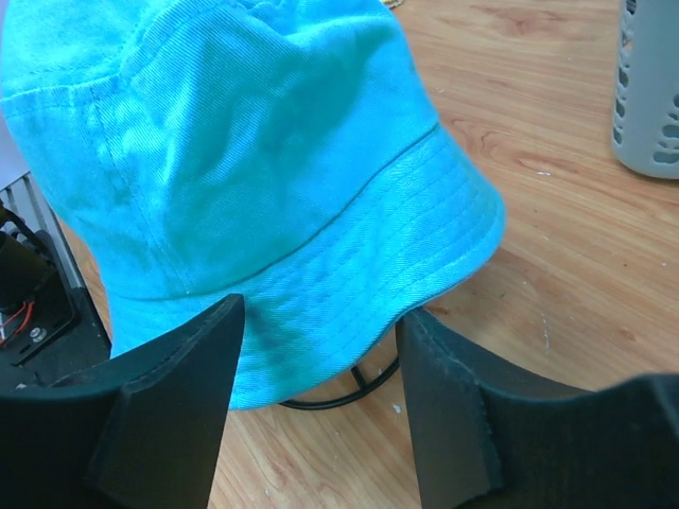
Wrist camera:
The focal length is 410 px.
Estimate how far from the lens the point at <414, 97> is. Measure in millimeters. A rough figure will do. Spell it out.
one hundred sixty-two millimetres
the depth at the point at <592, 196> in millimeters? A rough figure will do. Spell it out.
three hundred one millimetres
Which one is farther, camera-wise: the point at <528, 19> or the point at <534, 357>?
the point at <528, 19>
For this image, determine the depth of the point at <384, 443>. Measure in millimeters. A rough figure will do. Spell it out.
two hundred forty-three millimetres
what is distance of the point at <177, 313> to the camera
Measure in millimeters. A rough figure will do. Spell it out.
one hundred sixty-seven millimetres
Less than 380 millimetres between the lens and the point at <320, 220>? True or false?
true
